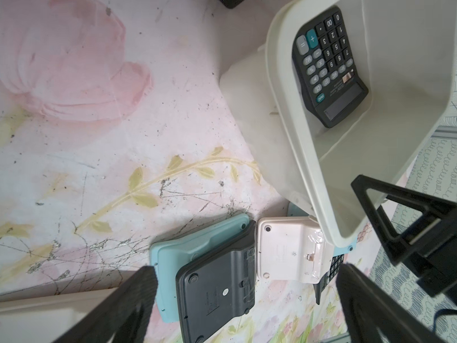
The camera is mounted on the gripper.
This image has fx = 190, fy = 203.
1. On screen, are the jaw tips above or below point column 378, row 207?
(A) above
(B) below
B
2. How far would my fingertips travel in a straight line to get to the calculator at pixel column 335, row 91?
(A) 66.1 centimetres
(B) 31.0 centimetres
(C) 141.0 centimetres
B
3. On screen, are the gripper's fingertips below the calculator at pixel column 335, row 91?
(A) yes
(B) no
A
